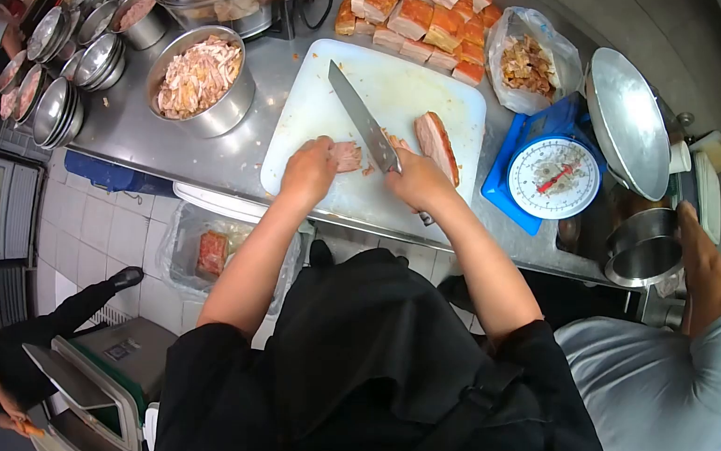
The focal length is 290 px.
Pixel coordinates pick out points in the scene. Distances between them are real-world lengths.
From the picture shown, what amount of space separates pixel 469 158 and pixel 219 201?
0.839 m

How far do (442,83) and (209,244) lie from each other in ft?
4.100

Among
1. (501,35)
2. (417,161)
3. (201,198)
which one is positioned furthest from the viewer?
(201,198)

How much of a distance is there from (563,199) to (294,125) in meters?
0.561

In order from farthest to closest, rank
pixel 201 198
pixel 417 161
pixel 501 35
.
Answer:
pixel 201 198, pixel 501 35, pixel 417 161

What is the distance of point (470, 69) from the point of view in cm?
53.3

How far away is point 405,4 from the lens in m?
0.441

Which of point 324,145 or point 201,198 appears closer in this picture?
point 324,145

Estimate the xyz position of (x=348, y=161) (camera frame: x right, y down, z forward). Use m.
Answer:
(-0.021, -0.111, 0.493)

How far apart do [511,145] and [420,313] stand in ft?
1.522

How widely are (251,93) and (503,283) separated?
0.541 metres

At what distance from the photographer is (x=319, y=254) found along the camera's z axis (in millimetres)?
1426

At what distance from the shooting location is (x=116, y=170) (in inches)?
28.44

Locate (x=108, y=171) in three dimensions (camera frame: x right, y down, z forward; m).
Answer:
(-0.904, -0.177, 0.720)

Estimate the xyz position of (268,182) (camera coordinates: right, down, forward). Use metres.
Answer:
(-0.160, -0.074, 0.481)

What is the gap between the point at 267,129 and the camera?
1.719 feet

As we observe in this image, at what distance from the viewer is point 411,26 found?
1.502 feet

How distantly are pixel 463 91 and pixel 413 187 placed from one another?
32.5cm

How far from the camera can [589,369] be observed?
0.405 meters

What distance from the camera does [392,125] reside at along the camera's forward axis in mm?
519

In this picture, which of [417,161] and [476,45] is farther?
[476,45]

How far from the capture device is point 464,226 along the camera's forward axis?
1.167 feet

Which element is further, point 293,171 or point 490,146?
point 490,146
